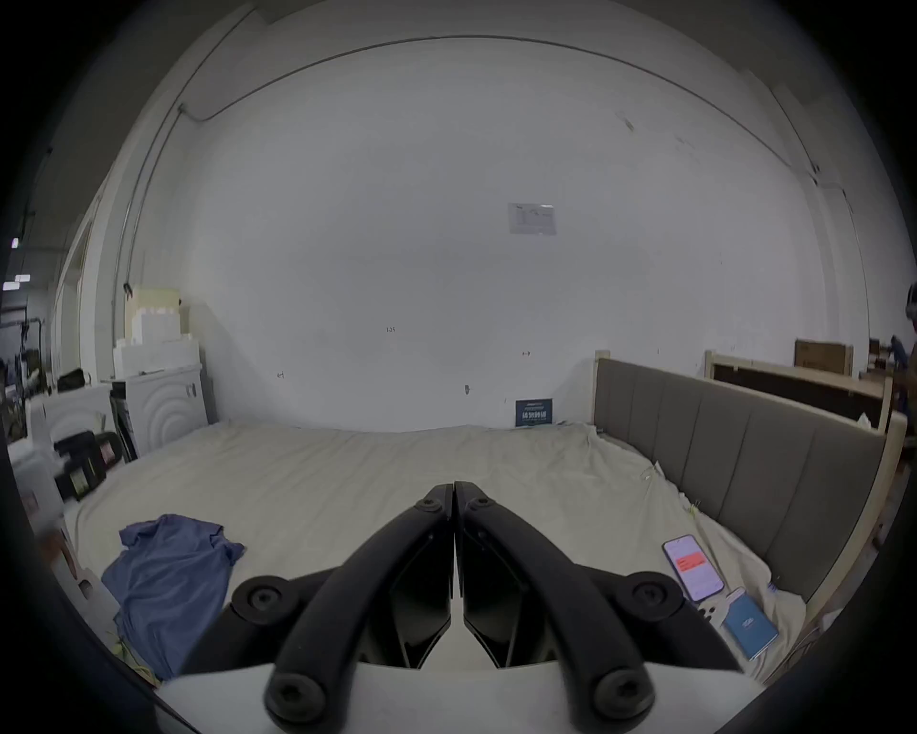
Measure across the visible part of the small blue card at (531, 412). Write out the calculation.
True size: about 17.7 cm
Endpoints: (515, 413), (552, 411)
Size in pixels = sqrt((552 - 515)^2 + (413 - 411)^2) = 37 px
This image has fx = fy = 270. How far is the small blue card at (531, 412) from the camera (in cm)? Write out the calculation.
Distance from the camera = focal length * true size / size in pixels = 270 * 17.7 / 37 = 129.2 cm
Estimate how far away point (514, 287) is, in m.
1.17
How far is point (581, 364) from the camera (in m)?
1.20
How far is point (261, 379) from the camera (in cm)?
125.0
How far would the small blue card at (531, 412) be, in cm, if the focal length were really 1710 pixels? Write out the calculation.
Distance from the camera = focal length * true size / size in pixels = 1710 * 17.7 / 37 = 818.0 cm
